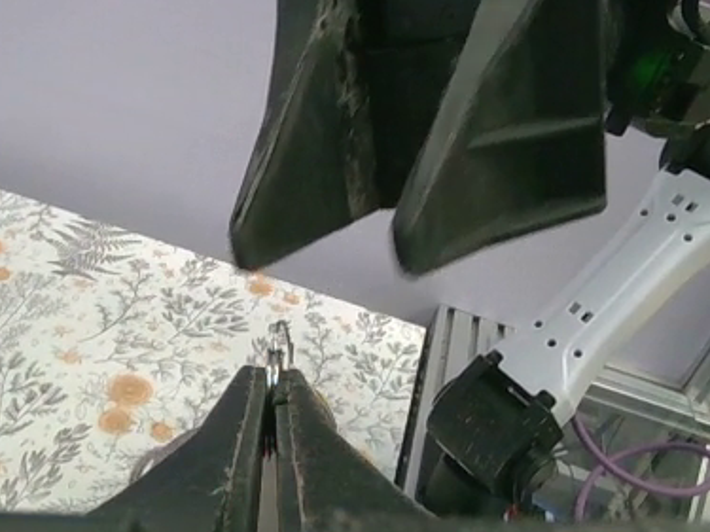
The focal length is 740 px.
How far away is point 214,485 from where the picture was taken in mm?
86

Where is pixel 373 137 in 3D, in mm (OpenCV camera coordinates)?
(5, -41, 236)

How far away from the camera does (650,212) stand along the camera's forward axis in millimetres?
537

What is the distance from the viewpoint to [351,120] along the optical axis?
0.222 m

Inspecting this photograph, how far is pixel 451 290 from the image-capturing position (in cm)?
87.4

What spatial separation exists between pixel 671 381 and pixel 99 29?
0.751 meters

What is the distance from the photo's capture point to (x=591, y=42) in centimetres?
19.1

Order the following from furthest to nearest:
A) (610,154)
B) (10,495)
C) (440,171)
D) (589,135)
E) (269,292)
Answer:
(269,292) → (610,154) → (10,495) → (589,135) → (440,171)

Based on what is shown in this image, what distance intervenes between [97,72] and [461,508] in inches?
23.84

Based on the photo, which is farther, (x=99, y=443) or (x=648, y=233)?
(x=99, y=443)

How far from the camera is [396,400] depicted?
2.341 ft

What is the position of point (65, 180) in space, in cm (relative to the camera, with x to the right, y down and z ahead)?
(-36.1, -10.7, 88.9)

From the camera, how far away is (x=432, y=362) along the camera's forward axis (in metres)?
0.782

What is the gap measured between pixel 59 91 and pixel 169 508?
2.805 ft

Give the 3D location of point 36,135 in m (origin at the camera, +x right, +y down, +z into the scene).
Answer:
(-0.388, -0.160, 0.867)

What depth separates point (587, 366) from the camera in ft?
1.692

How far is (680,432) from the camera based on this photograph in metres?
0.817

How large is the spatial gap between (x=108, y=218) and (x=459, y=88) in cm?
80.8

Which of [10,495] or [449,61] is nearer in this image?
[449,61]

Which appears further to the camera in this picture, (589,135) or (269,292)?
(269,292)

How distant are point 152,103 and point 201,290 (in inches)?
8.77

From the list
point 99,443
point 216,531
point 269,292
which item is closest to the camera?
point 216,531

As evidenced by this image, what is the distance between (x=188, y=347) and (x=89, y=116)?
0.328 meters
